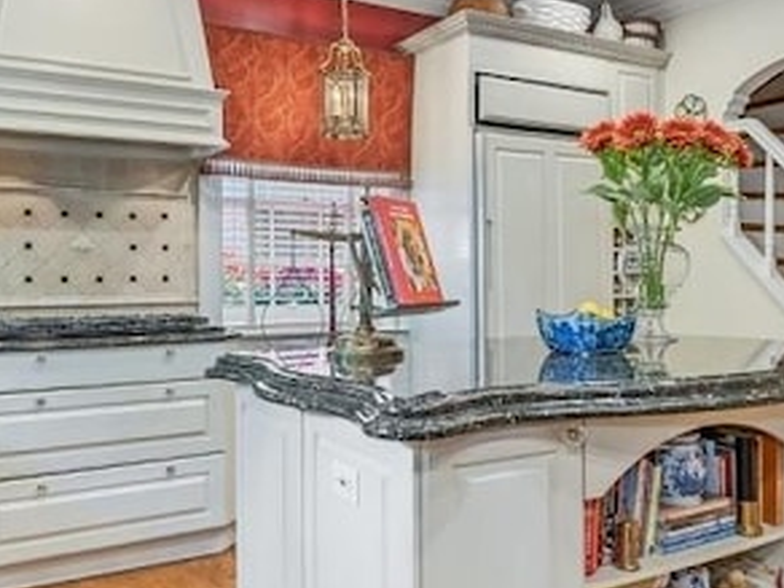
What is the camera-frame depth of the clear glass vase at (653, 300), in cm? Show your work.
Edge pixels: (656, 239), (656, 353)
True span across the line of sight ≈ 33.0 cm
Apparent span = 353 − 239 = 114 px
Focal length ≈ 820 px
Distance = focal length × true span ÷ apparent span = 820 × 33.0 ÷ 114 = 237.4 cm
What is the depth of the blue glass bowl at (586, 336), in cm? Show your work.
Edge pixels: (538, 331), (634, 331)
True span across the line of sight ≈ 25.4 cm
Apparent span = 634 − 538 = 96 px
Distance = focal length × true span ÷ apparent span = 820 × 25.4 ÷ 96 = 217.0 cm
